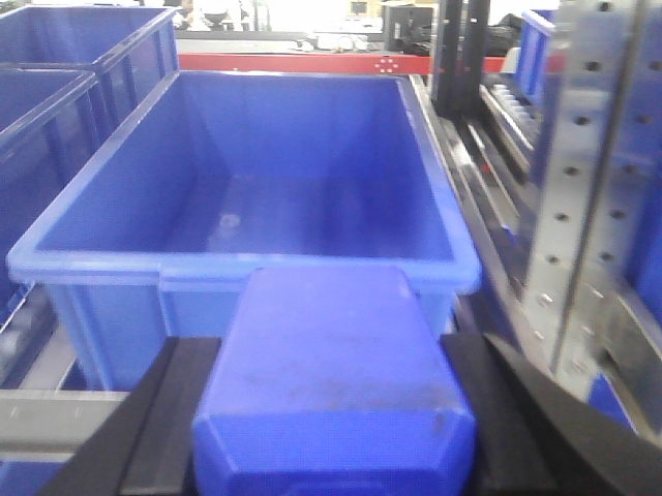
<question>Camera distance of the surface at 410,133?</question>
<answer>24.1 inches</answer>
<question>Can the camera see the bin right now? (yes/no)</question>
<answer>yes</answer>
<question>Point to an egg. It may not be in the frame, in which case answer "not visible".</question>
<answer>not visible</answer>
